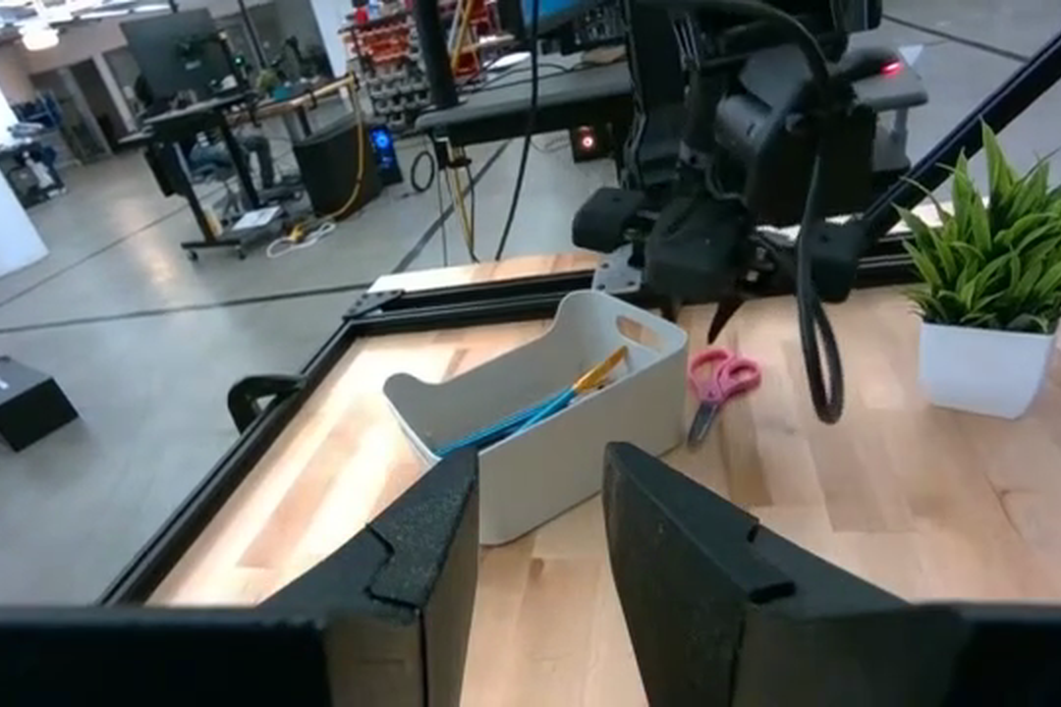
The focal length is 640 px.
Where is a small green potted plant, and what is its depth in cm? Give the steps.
Location: (1010, 256)
Edge pixels: (923, 386), (1046, 160)
Apparent span = sqrt((1046 - 923)^2 + (386 - 160)^2) = 257 px
Actual span ≈ 15.0 cm
Distance = focal length * actual span / apparent span = 640 * 15.0 / 257 = 37.4 cm
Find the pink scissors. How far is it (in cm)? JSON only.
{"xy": [725, 376], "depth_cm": 51.5}
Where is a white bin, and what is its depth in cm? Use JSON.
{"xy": [543, 464], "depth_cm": 39.3}
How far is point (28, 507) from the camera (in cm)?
251.3
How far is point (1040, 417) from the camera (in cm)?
40.2
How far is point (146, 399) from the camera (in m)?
3.108
